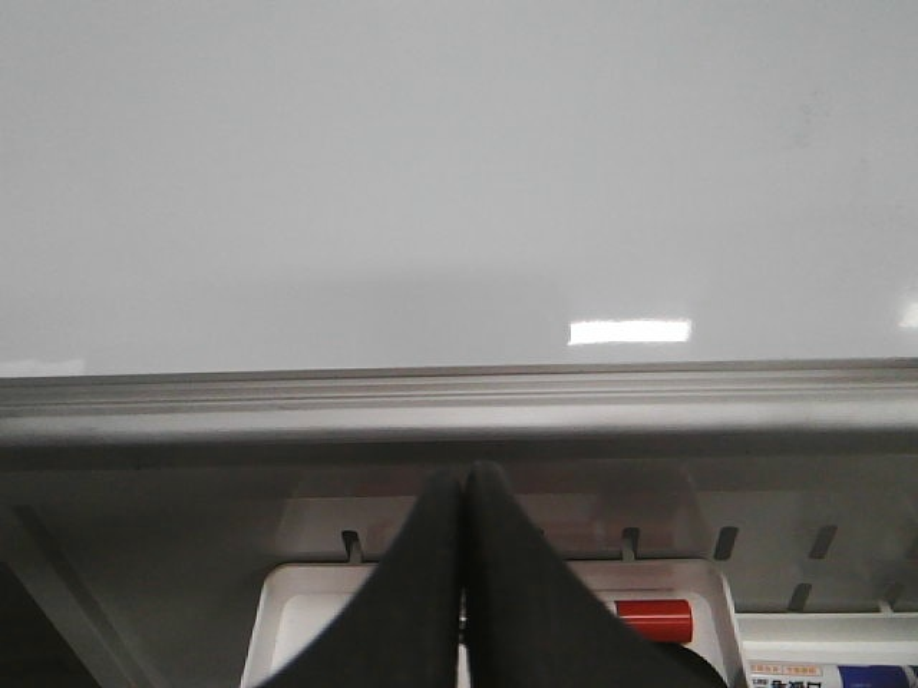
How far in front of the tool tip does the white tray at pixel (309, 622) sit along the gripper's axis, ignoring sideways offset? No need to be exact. 6 in
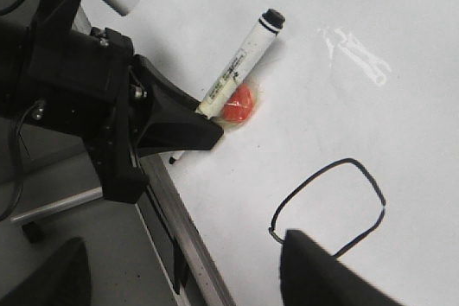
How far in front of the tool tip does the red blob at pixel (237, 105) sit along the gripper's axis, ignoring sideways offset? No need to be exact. 7 in
